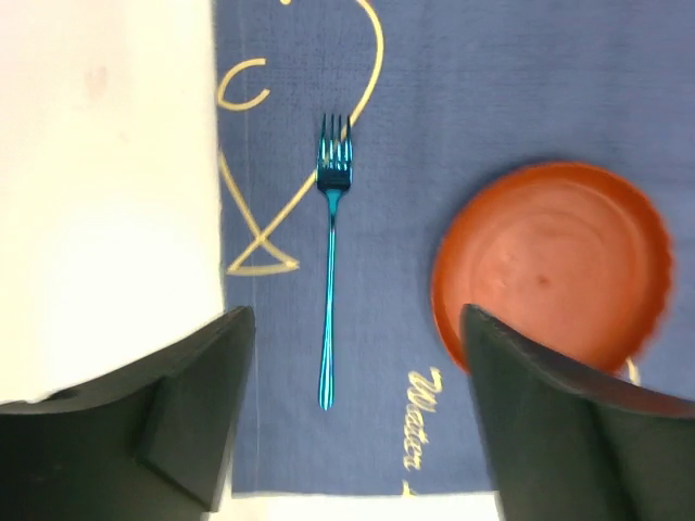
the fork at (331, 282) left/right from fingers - left by 0.017 m
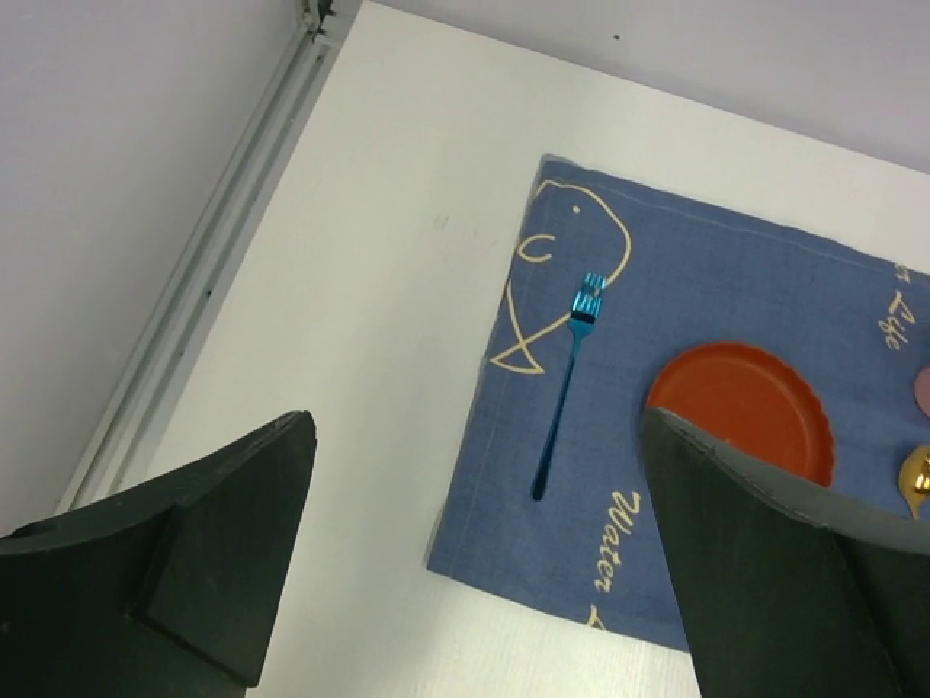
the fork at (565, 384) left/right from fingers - right by 0.081 m
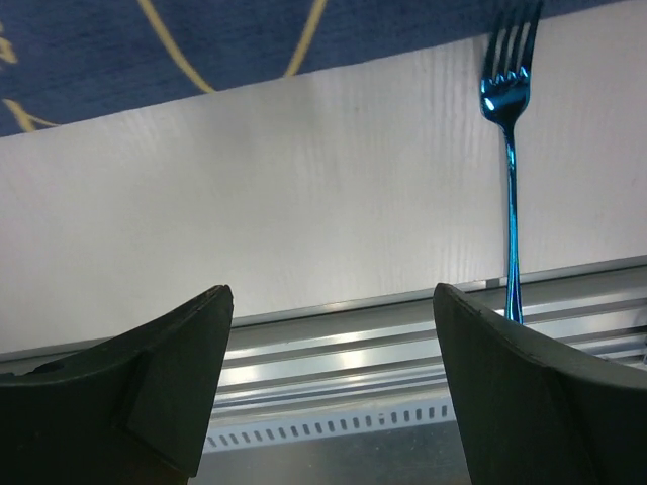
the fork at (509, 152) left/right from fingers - right by 0.093 m
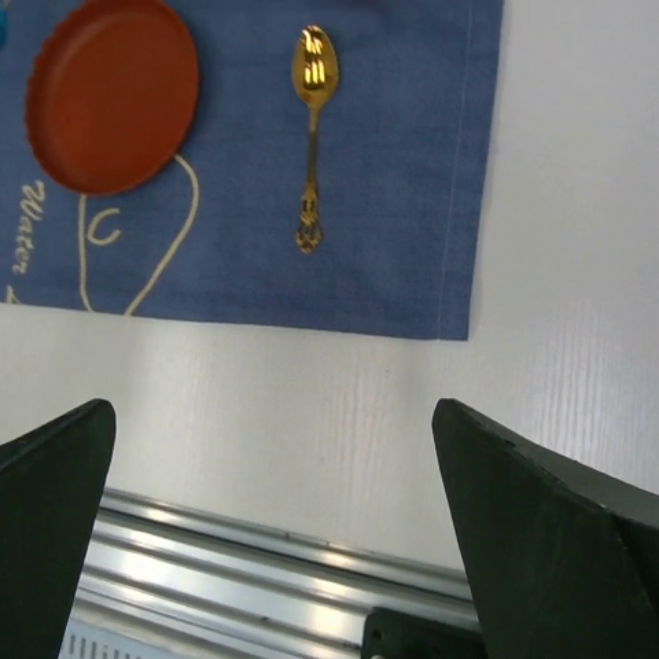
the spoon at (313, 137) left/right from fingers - right by 0.026 m
